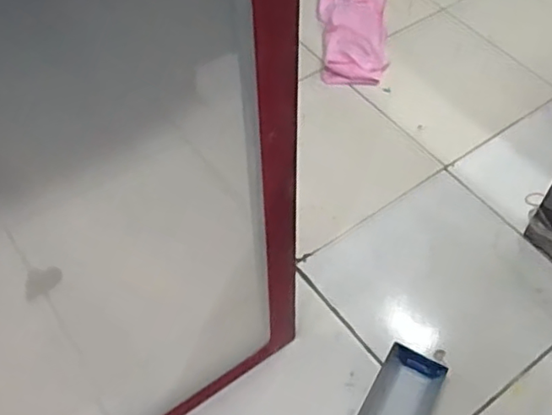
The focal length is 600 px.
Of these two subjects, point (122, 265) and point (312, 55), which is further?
point (312, 55)

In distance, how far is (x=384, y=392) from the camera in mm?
713

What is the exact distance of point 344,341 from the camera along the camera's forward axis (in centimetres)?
77.0

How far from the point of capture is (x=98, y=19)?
0.85 metres

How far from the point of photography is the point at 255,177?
499mm

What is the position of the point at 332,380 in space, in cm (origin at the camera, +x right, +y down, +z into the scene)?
(7.0, 21.4, 73.5)

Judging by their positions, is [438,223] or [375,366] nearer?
[375,366]

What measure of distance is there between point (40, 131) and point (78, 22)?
162 millimetres

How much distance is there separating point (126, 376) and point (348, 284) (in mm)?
312

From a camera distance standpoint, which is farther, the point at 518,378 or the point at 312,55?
the point at 312,55

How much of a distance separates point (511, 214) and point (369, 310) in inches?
10.61

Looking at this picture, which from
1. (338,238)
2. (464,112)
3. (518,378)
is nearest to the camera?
(518,378)

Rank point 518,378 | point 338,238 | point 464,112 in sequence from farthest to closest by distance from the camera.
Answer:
point 464,112 > point 338,238 > point 518,378

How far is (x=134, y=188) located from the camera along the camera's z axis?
3.067 ft

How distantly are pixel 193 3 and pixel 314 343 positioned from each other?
50.5 centimetres

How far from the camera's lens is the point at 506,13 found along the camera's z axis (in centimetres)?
115.3

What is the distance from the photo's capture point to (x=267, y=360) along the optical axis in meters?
0.75

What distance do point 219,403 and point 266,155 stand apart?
373 millimetres

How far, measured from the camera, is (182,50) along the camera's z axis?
90.7 centimetres

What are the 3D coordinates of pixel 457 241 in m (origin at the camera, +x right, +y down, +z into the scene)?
(0.265, 0.049, 0.861)

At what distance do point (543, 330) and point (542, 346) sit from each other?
0.02 m

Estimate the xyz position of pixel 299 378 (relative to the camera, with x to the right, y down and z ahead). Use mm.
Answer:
(29, 211, 738)

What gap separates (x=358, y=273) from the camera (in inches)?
32.86
